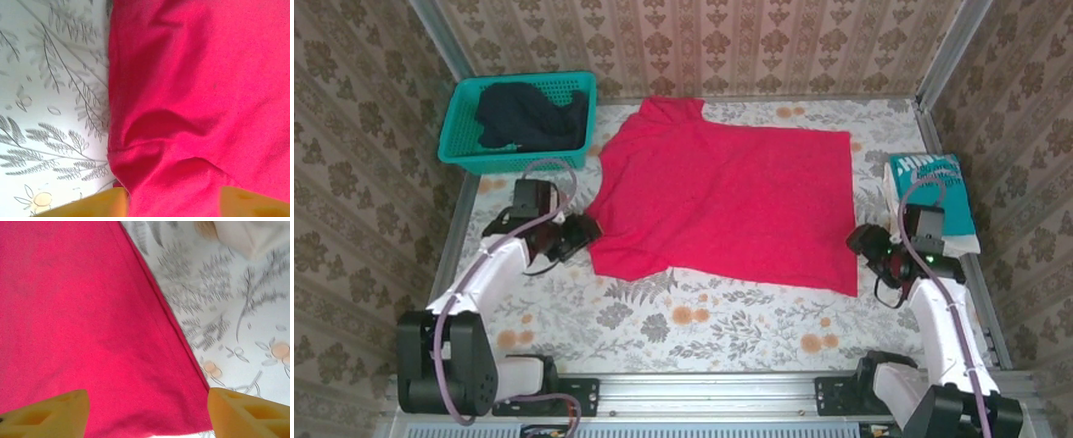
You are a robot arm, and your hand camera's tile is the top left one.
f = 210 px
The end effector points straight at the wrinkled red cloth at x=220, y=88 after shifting 4.6 centimeters to the right and 1.5 centimeters up.
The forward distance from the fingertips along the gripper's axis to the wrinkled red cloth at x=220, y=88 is 11.7 centimeters.
